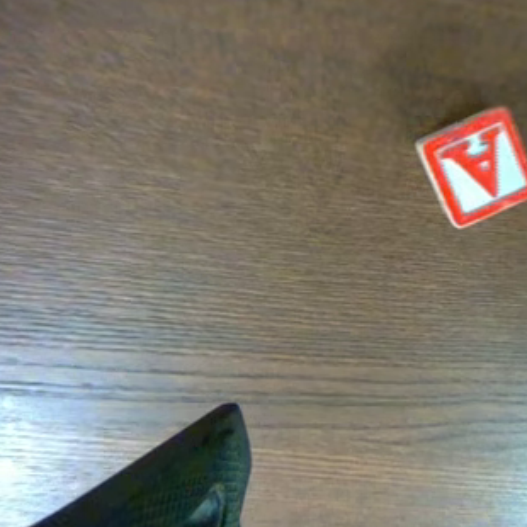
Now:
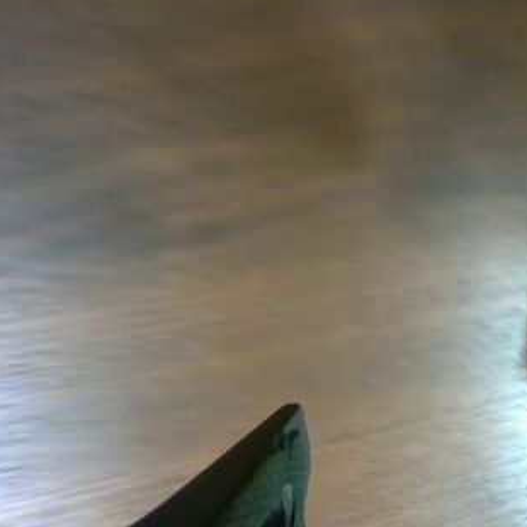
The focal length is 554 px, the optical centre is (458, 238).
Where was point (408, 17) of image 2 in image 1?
out of view
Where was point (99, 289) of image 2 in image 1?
[438, 462]
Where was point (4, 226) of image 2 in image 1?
[415, 426]
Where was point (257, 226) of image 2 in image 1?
[517, 449]
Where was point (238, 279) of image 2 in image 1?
[498, 473]
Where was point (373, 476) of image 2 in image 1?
out of view
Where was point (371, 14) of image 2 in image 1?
out of view
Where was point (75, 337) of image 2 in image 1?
[418, 483]
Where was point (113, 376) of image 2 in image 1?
[423, 507]
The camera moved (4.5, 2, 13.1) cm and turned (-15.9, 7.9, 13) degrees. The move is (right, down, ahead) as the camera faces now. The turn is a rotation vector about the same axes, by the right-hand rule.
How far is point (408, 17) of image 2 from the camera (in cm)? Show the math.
Match in image 1: out of view, so can't triangulate
Depth by eye ≈ 10.8 cm
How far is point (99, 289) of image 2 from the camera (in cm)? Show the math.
Match in image 1: (438, 462)
Lens distortion: small
Without the rotation = (438, 462) rotated by (15.9, -7.9, -13) degrees = (396, 307)
Disparity in x = 396 - 99 = 297 px
Pixels from centre = 396 - 458 = -62 px
Depth = (focal length * move right - pixels from centre * move ahead) / disparity = (554 * 4.5 - (-62) * 13.1) / 297 = (2493 - (-812.2)) / 297 = 3305.2 / 297 = 11.1 cm
